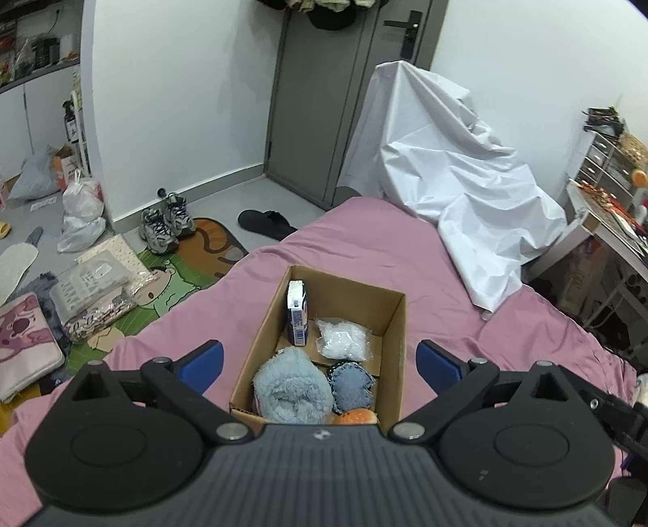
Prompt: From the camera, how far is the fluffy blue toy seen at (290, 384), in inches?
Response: Estimated at 10.5 inches.

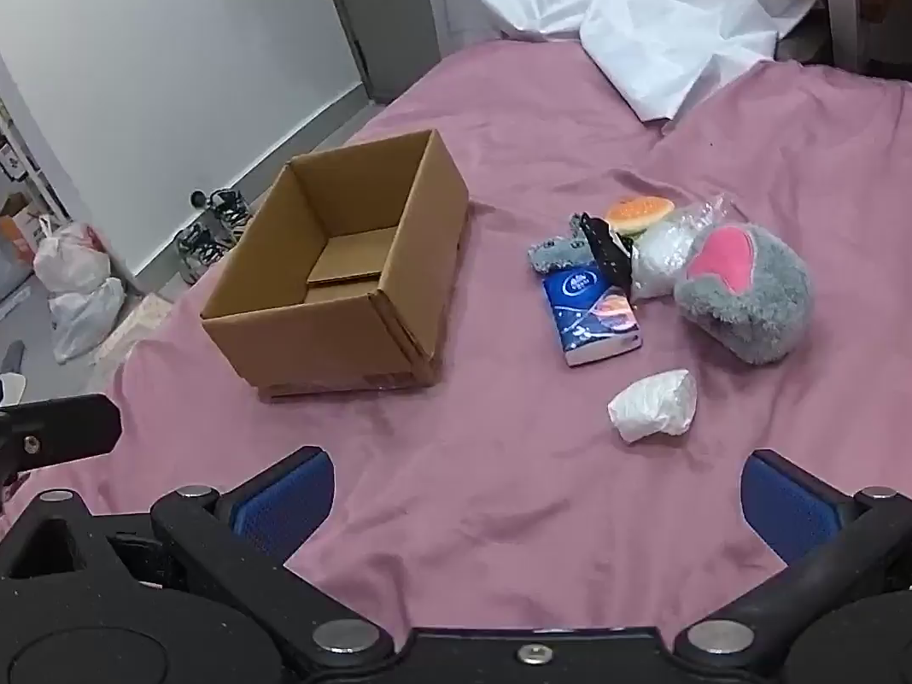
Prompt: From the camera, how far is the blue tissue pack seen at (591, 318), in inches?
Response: Estimated at 16.2 inches.

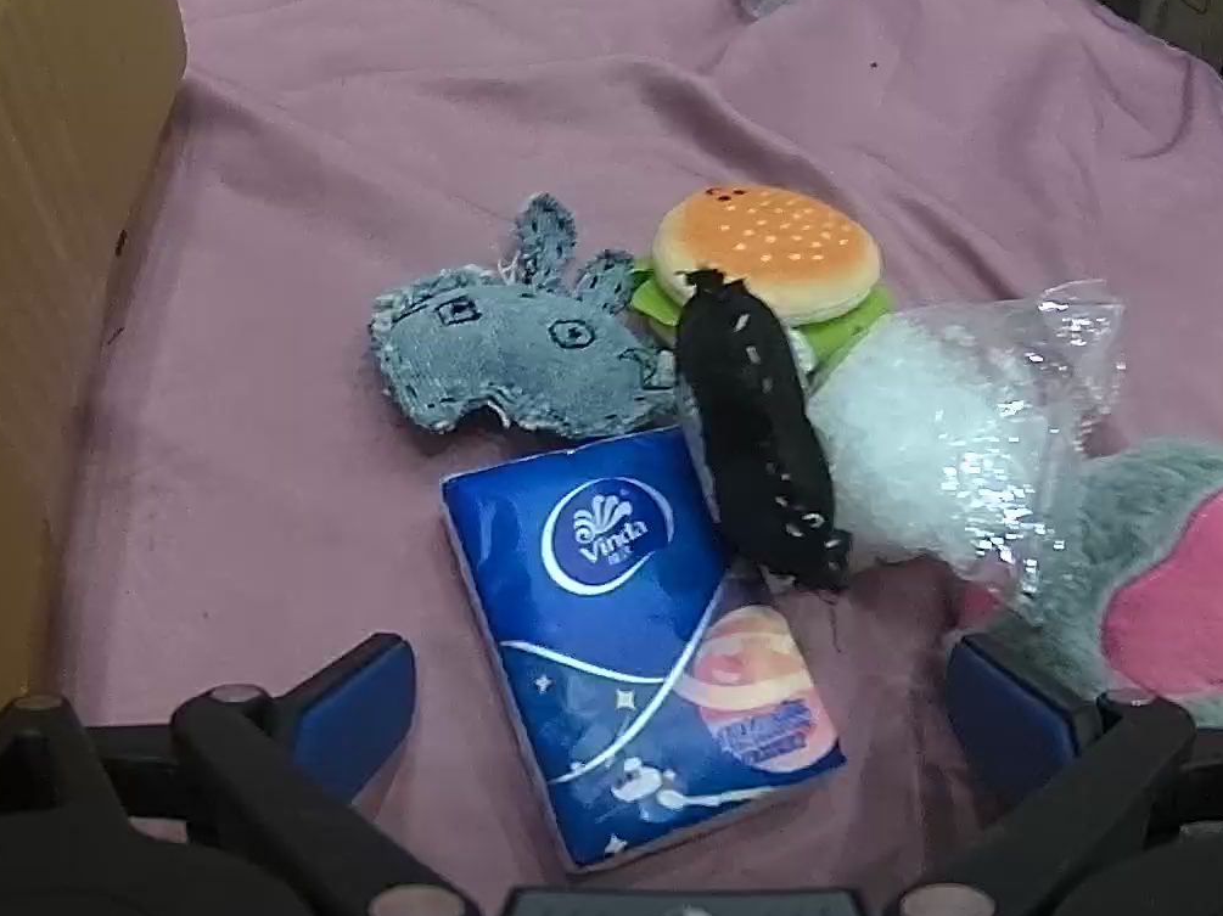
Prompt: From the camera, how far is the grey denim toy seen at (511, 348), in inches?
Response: Estimated at 6.7 inches.

